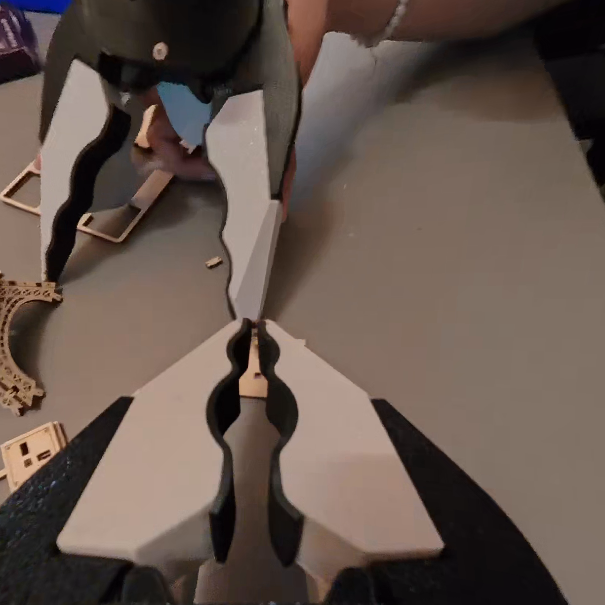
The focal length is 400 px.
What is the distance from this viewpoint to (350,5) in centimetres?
25.4

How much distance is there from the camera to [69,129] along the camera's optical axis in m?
0.181

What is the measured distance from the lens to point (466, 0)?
30.4 centimetres

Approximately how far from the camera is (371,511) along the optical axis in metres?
0.067

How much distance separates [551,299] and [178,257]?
0.648 ft

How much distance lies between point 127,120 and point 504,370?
210 millimetres

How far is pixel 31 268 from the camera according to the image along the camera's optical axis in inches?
8.24

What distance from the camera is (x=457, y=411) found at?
0.182 metres

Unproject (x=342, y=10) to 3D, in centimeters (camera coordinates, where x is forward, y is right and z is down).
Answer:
(25.3, 1.9, -15.6)

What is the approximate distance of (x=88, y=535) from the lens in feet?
0.186

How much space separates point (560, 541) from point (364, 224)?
176 millimetres

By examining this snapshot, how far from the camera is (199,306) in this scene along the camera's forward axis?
20.4 centimetres

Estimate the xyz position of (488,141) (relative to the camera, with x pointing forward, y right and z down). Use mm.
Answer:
(300, 118, -100)

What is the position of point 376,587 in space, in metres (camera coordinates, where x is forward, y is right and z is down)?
(0.055, 0.011, 0.043)

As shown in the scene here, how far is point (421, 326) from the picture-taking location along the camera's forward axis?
208mm
